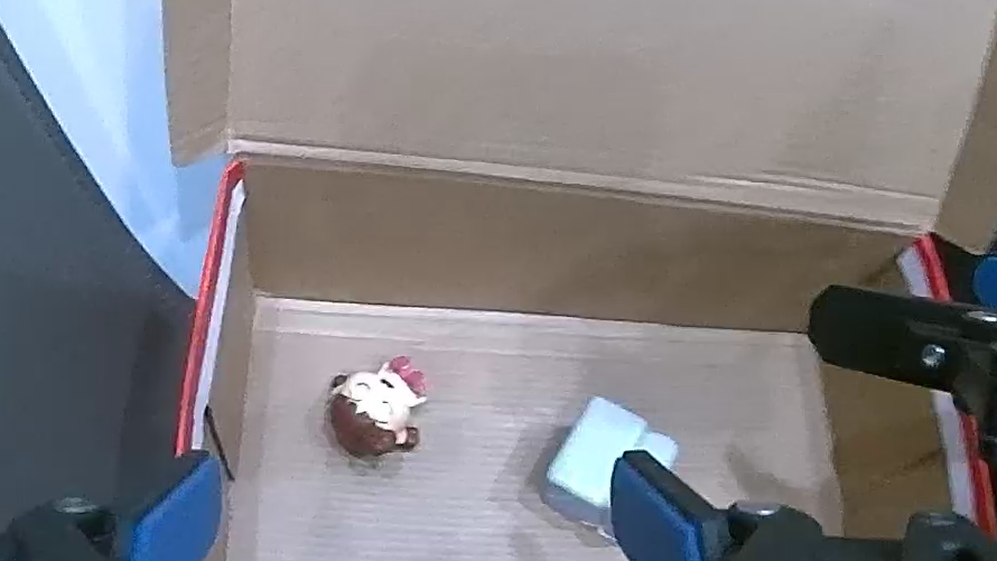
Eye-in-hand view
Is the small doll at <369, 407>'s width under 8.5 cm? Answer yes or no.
Yes.
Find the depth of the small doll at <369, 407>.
13 in.
